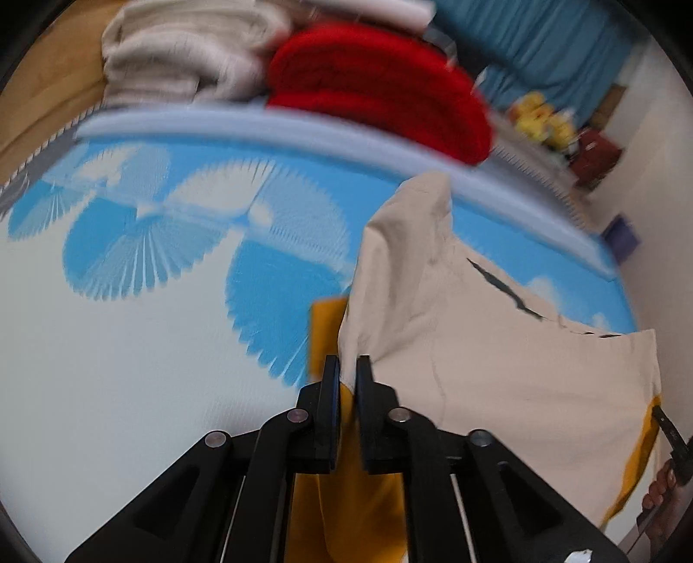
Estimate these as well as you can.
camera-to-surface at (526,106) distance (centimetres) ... 81.8
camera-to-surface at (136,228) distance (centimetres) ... 26.5
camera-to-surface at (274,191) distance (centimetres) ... 36.6
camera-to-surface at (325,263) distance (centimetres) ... 31.8
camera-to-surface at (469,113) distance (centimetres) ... 44.5
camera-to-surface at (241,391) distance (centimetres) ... 21.4
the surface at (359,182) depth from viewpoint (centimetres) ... 43.6
